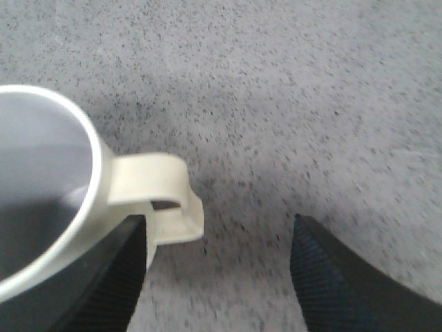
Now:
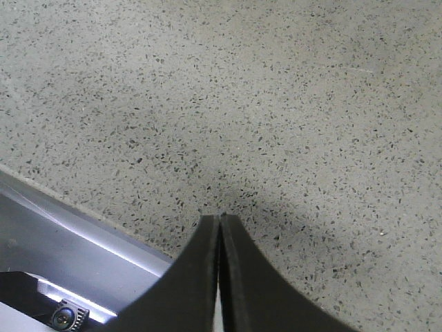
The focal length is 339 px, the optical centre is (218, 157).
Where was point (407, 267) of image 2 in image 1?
out of view
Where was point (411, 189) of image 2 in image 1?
out of view
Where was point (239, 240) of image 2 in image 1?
on the gripper
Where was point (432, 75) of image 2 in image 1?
out of view
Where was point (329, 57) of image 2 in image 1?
out of view
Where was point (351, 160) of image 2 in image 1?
out of view
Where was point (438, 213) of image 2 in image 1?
out of view
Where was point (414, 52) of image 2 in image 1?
out of view
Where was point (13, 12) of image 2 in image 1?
out of view
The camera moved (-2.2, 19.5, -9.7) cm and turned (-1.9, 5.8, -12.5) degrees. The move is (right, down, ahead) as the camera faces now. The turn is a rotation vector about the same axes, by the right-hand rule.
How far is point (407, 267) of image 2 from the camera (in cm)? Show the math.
Match in image 1: out of view, so can't triangulate
Depth ≈ 20.7 cm
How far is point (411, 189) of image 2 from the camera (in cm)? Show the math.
Match in image 1: out of view, so can't triangulate
Depth ≈ 22.9 cm
